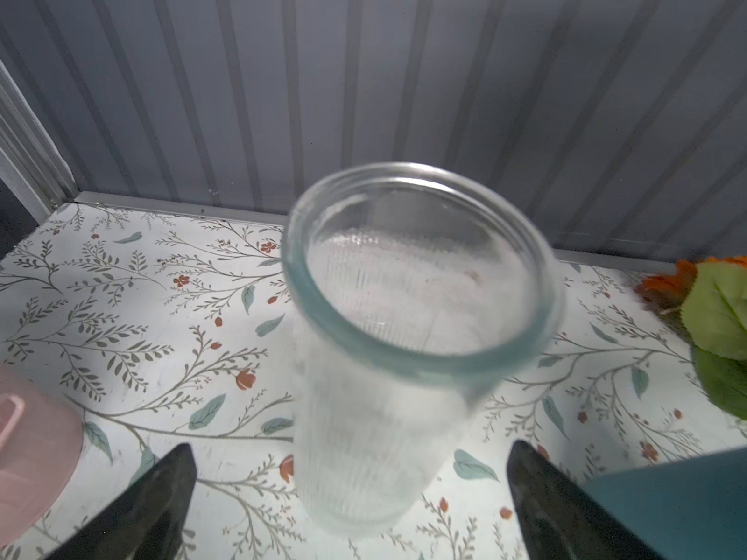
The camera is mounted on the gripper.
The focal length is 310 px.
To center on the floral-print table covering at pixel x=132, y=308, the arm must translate left.
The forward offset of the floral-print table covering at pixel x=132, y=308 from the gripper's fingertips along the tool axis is 0.193 meters.
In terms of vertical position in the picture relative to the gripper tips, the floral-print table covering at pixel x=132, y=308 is further up.
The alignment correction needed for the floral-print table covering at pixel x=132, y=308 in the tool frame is 0.200 meters to the left and 0.066 meters down.
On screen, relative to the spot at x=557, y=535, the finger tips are higher.
